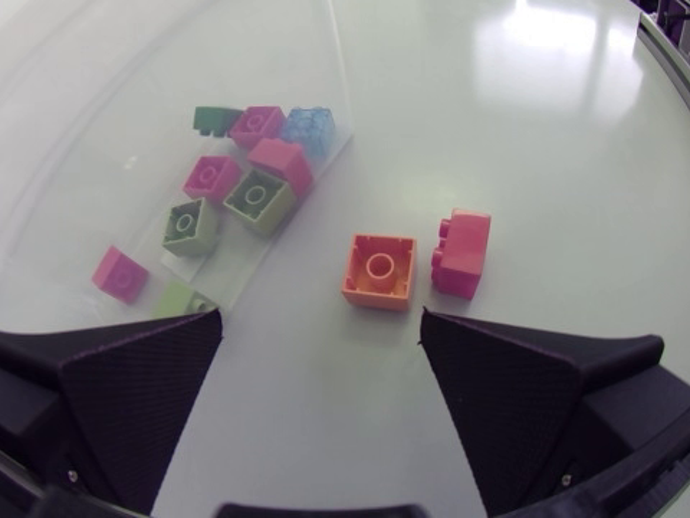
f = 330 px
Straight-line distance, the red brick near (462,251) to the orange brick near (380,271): 1.7 in.
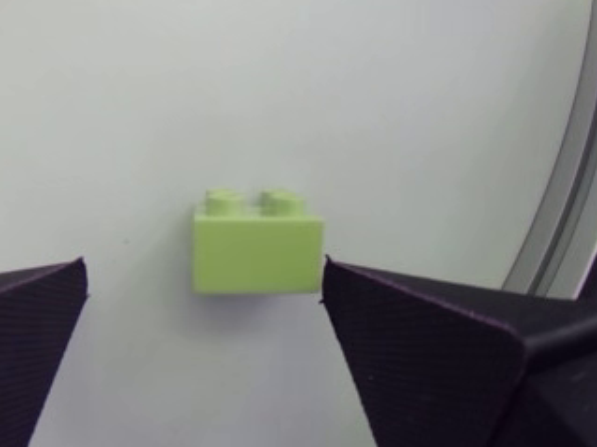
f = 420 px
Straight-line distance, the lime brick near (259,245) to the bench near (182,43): 2.7 in.
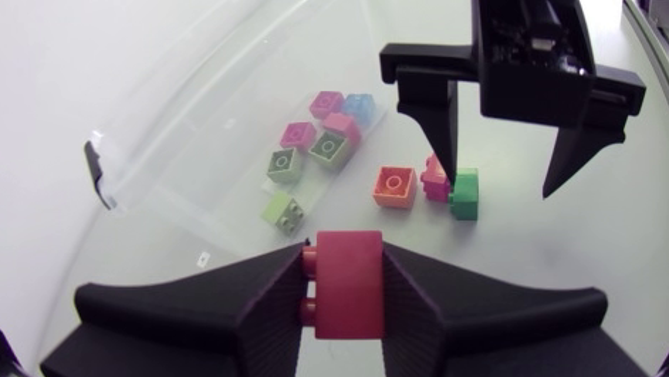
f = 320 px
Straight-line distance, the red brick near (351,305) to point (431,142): 5.4 in.
